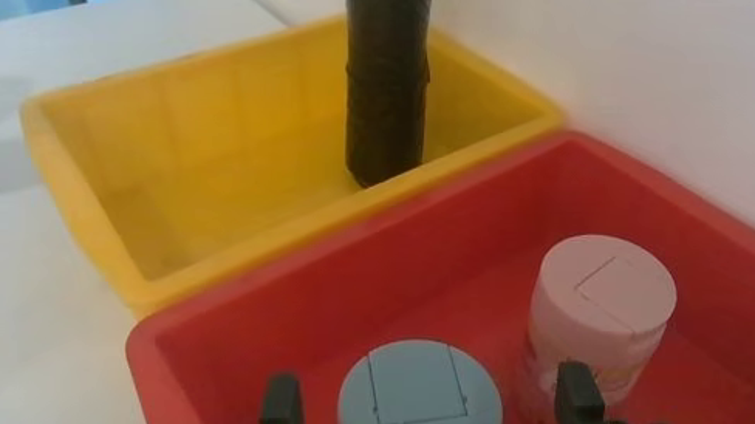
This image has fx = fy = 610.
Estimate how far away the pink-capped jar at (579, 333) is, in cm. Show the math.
Actual size ≈ 4.4 cm
Endpoints: (531, 313), (645, 362)
Size in pixels = √((645 − 531)² + (362 − 313)²) = 124 px
Distance from the camera = focal length × actual size ÷ size in pixels = 610 × 4.4 ÷ 124 = 21.6 cm
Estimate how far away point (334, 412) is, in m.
0.264
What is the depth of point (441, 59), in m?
0.378
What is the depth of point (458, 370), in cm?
18.6
